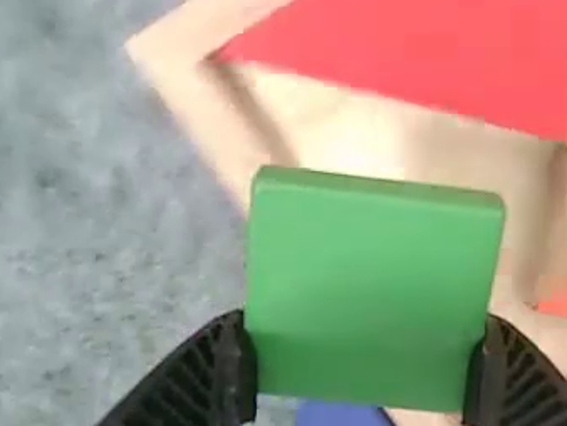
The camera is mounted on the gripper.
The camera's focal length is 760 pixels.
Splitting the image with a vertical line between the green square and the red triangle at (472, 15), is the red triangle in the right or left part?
right
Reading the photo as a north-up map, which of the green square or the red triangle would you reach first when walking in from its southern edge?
the green square
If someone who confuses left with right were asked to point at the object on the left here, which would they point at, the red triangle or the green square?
the red triangle
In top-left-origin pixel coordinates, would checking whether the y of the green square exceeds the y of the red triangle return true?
yes
